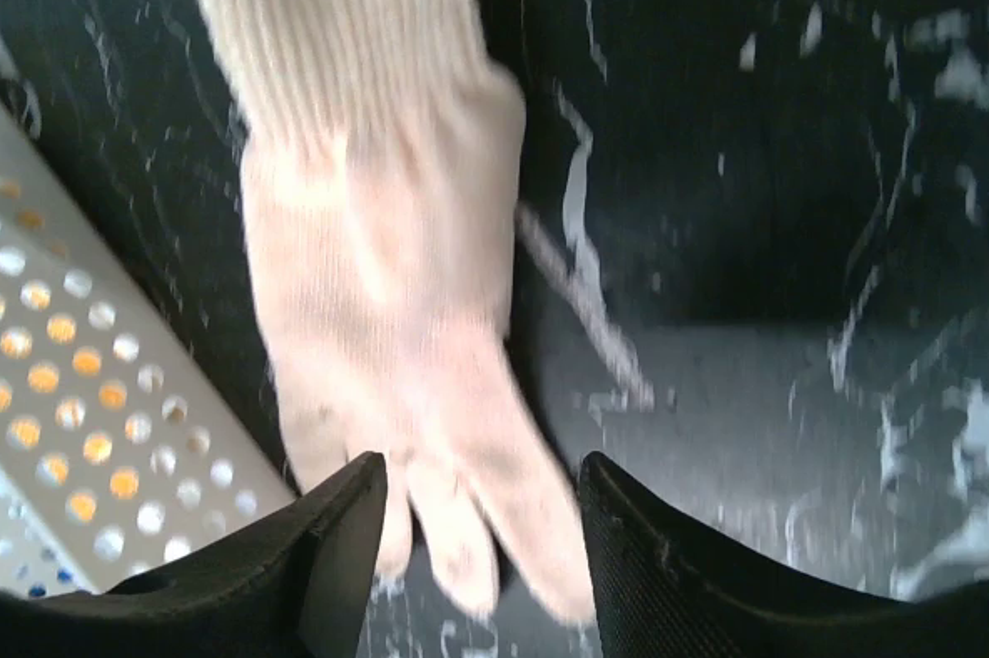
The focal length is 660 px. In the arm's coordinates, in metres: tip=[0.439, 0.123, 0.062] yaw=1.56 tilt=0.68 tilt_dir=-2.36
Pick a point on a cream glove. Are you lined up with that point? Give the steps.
Cream glove: at (380, 171)
Spot straight below the gripper: (567, 392)
Error right in the image ≈ -0.050 m
Error up in the image ≈ 0.059 m
Image right, in the arm's axes = (cos(yaw), sin(yaw)) = (cos(1.56), sin(1.56)) = (0.011, 1.000)
Image up, in the arm's axes = (-sin(yaw), cos(yaw)) = (-1.000, 0.011)
Move = error right × image right + error up × image up = -0.050 × (0.011, 1.000) + 0.059 × (-1.000, 0.011) = (-0.060, -0.049) m
New position = tip + move = (0.439, 0.123) + (-0.060, -0.049) = (0.379, 0.074) m
Distance to move = √((-0.060)² + (-0.049)²) = 0.077 m
Lined up (within 0.02 m)? 0.077 ≥ 0.02, so no
